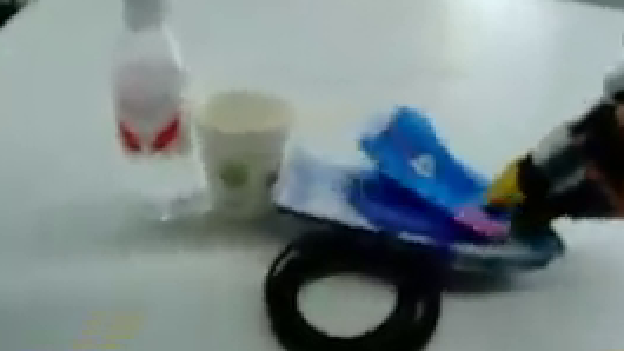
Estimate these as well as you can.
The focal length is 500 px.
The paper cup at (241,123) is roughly 59 millimetres across.
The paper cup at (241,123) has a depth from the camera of 359 millimetres.
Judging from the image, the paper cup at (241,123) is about 95 millimetres long.
